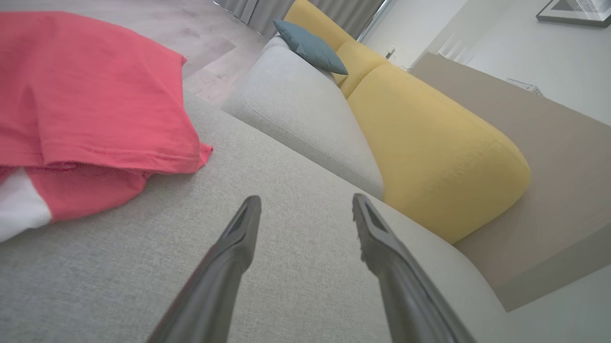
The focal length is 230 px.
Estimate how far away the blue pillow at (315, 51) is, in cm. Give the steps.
True size ≈ 65.2 cm
Endpoints: (273, 21), (347, 74)
Apparent size = sqrt((347 - 273)^2 + (74 - 21)^2) = 91 px
Distance = focal length * true size / apparent size = 230 * 65.2 / 91 = 164.8 cm
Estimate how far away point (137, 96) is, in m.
0.211
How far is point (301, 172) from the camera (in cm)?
42.0
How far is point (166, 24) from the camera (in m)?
1.519
